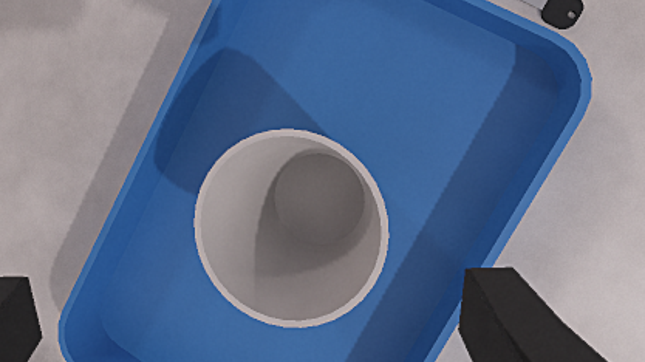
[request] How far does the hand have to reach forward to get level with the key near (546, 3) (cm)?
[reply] ~19.1 cm
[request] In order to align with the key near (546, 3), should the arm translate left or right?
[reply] right
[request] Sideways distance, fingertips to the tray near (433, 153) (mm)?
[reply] 93 mm right
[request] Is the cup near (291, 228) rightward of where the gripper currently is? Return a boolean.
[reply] true
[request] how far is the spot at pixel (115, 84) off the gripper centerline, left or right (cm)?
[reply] 10.6 cm left
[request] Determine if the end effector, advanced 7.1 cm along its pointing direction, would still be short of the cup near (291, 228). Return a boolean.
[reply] true
